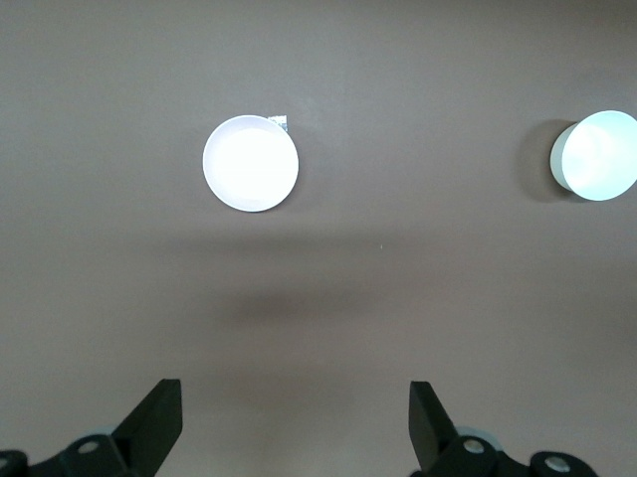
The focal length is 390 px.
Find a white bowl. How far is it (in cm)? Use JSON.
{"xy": [595, 156], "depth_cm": 55.3}
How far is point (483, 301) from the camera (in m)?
0.59
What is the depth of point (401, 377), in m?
0.60
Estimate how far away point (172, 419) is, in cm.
14.2
